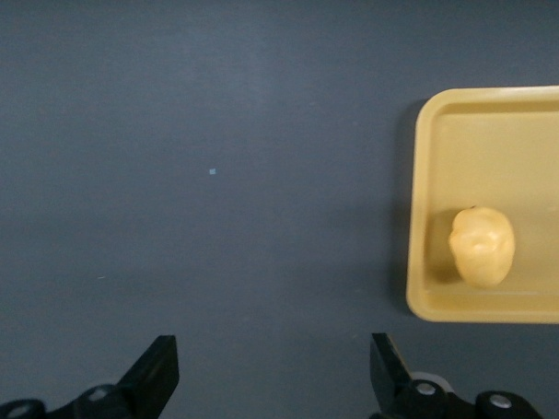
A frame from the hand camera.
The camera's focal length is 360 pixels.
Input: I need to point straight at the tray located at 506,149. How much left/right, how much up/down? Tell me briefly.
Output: 9.7 inches right and 5.0 inches up should do it.
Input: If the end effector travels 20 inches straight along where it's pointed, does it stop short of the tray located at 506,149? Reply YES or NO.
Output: NO
